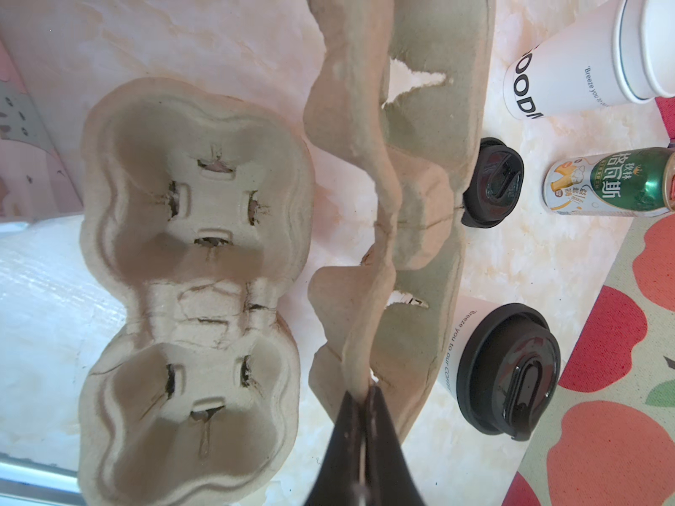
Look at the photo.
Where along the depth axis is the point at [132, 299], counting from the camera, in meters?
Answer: 0.145 meters
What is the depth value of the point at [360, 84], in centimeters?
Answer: 7.0 centimeters
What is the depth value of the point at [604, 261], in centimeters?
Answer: 41.2 centimeters
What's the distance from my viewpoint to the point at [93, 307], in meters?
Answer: 0.204 meters
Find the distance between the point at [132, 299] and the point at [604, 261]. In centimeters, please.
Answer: 58.3 centimeters
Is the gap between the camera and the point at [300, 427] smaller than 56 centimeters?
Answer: yes
